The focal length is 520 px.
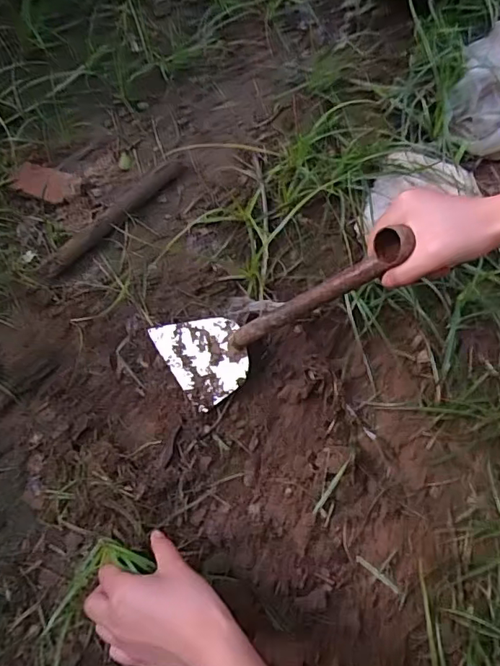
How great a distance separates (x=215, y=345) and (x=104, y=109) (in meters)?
0.390

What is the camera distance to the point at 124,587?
1.263 feet

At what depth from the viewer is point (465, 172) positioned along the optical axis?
0.624 m

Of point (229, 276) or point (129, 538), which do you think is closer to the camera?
point (129, 538)

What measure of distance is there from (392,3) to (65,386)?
697mm

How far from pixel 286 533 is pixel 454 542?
0.157 metres

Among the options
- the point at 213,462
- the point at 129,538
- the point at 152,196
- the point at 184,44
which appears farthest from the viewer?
the point at 184,44

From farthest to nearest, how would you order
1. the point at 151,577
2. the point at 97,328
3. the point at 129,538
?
the point at 97,328 → the point at 129,538 → the point at 151,577

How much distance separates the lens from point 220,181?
0.651 m

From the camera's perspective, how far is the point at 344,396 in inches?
21.49

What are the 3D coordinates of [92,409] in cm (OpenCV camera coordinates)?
(-16.7, 8.2, 55.1)

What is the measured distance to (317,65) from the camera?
28.66 inches

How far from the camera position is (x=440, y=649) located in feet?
1.447

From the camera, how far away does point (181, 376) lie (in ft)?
1.803

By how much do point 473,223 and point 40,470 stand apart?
18.42 inches

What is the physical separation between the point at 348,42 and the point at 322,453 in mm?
577

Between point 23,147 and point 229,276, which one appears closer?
point 229,276

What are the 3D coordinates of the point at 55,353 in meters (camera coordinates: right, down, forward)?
(-0.219, 0.023, 0.583)

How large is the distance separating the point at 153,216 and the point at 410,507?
0.441 metres

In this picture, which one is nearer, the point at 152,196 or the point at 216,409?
the point at 216,409

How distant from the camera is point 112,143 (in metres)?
0.687

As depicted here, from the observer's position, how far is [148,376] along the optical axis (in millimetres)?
566

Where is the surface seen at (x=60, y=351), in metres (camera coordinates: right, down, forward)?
(-0.213, 0.021, 0.583)
